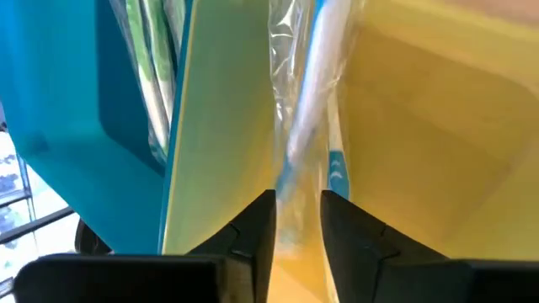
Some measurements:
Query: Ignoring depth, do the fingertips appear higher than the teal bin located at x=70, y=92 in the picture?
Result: No.
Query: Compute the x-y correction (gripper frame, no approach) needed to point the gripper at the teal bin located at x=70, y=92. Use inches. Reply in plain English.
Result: Aligning the claw with the teal bin located at x=70, y=92 in gripper coordinates takes 7.5 in to the left and 1.0 in up.
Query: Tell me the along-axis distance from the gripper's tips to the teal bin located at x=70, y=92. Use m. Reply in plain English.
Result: Only counting the approach direction, the teal bin located at x=70, y=92 is forward of the fingertip plane by 0.148 m.
